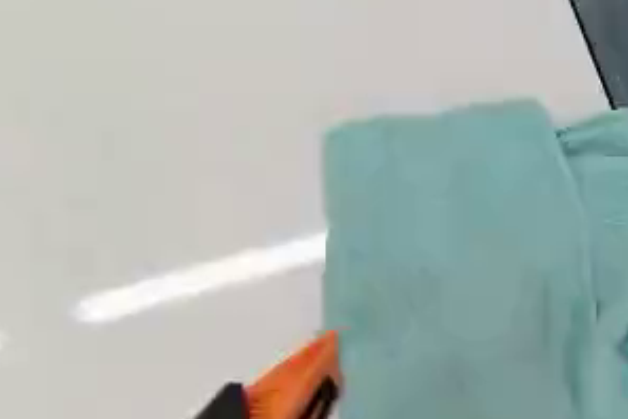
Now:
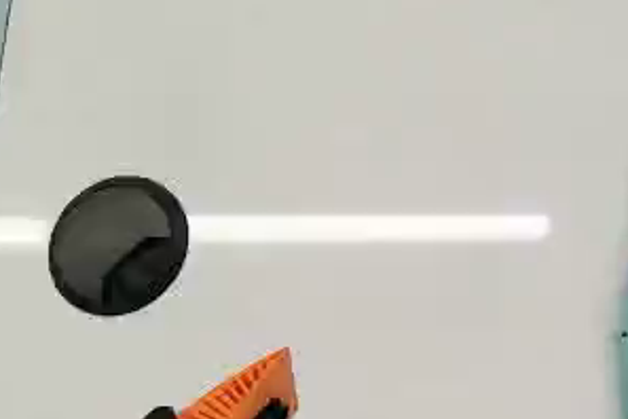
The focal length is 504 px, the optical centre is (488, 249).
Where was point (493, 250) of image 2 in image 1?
[179, 300]
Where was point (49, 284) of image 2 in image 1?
out of view
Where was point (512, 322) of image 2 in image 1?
[215, 372]
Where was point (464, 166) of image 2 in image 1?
[129, 215]
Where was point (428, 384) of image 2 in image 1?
out of view
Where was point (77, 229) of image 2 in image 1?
out of view
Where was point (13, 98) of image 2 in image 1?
out of view
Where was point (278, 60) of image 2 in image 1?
out of view
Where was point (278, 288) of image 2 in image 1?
out of view
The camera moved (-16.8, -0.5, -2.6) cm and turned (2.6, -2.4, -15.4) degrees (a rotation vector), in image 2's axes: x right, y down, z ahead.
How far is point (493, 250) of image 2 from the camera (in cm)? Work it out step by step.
Same point in image 1: (179, 300)
Lens distortion: small
Corrected for the turn = (179, 300) rotated by (-2.6, 2.4, 15.4) degrees = (201, 242)
Disparity in x = 201 - 493 = -292 px
Pixels from centre = 201 - 488 = -287 px
Depth = (focal length · move right - pixels from centre · move ahead) / disparity = (504 · (-16.8) - (-287) · (-2.6)) / (-292) = (-8467.2 - 746.2) / (-292) = -9213.4 / (-292) = 31.6 cm
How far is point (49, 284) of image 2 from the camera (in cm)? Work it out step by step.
Same point in image 1: out of view, so can't triangulate
Estimated depth ≈ 31.5 cm
